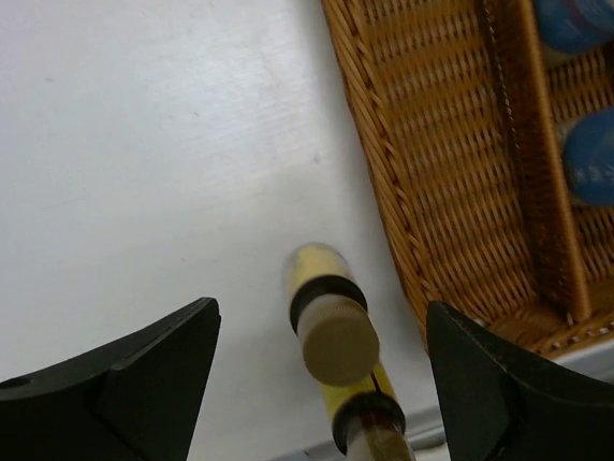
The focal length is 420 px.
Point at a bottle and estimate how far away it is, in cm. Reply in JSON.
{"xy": [363, 411], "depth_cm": 19.2}
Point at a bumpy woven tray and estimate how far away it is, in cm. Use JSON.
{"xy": [456, 102], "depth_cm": 28.2}
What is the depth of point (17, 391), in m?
0.068
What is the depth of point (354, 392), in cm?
20.4
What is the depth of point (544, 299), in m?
0.299
